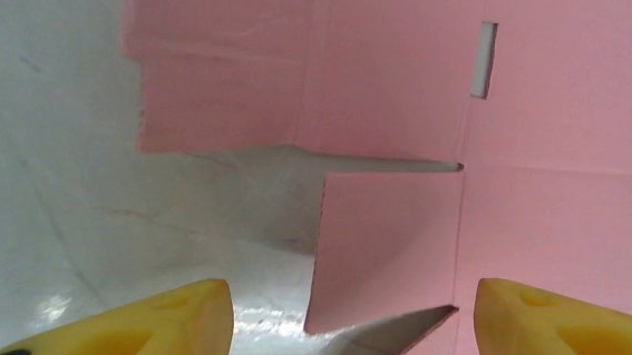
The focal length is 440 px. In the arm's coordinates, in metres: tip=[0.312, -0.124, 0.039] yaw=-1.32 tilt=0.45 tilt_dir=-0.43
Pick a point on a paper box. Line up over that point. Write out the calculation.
Paper box: at (390, 38)
Spot straight below the gripper: (329, 267)
Offset right in the picture ≈ 0.016 m
Offset up in the picture ≈ 0.057 m
Picture right, in the arm's axes = (cos(yaw), sin(yaw)) = (cos(-1.32), sin(-1.32)) = (0.248, -0.969)
Picture up, in the arm's axes = (-sin(yaw), cos(yaw)) = (0.969, 0.248)
Move = offset right × picture right + offset up × picture up = 0.016 × (0.248, -0.969) + 0.057 × (0.969, 0.248) = (0.059, -0.001) m
New position = tip + move = (0.312, -0.124) + (0.059, -0.001) = (0.371, -0.125) m
Distance to move = √(0.059² + (-0.001)²) = 0.059 m
Lined up before the move (within 0.02 m)? 0.059 ≥ 0.02, so no
